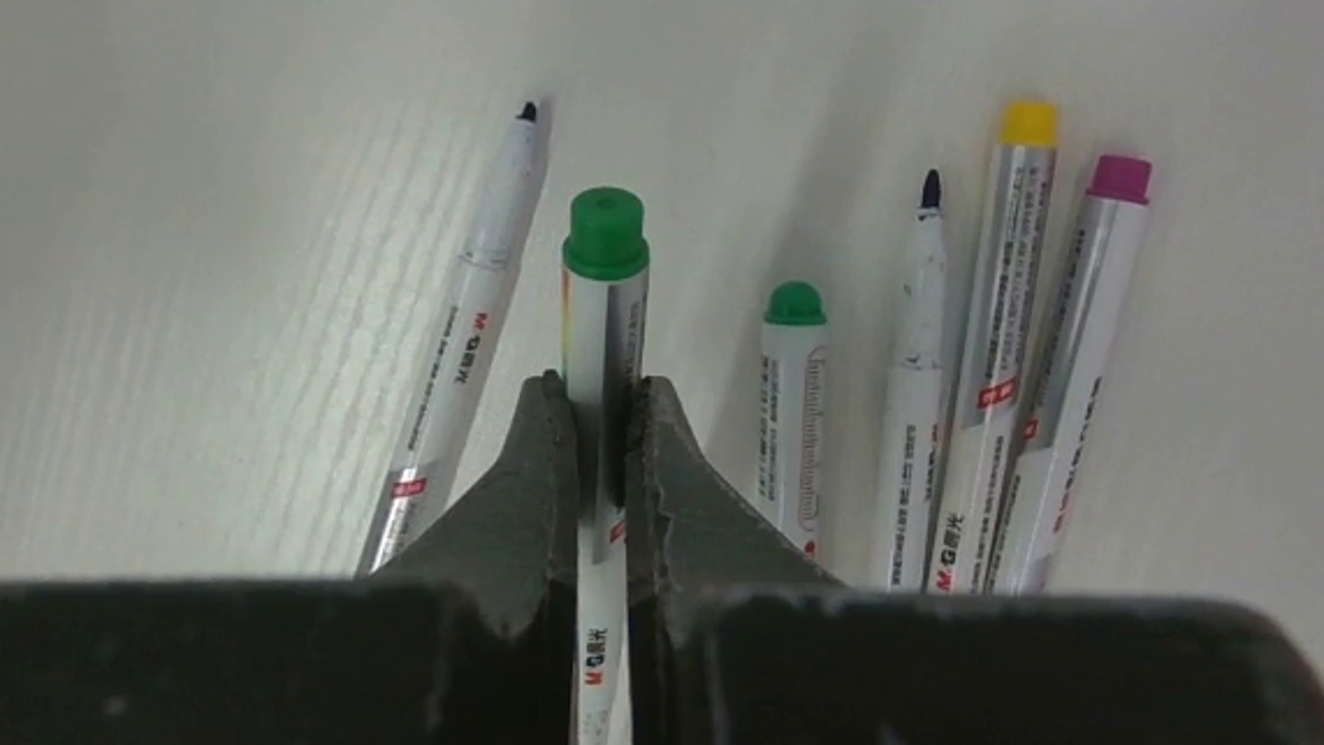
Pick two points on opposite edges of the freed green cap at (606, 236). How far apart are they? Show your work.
Physical size ≈ 1.1 cm
Opposite edges: (606, 189), (606, 279)
Apparent size = 279 - 189 = 90 px
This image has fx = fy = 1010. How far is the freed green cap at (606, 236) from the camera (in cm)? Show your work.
Depth = focal length × physical size / apparent size = 1010 × 1.1 / 90 = 12.3 cm
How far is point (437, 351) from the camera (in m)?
0.209
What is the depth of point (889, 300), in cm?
19.4
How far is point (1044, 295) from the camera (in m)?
0.187
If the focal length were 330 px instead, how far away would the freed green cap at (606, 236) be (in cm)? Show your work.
Depth = focal length × physical size / apparent size = 330 × 1.1 / 90 = 4.0 cm
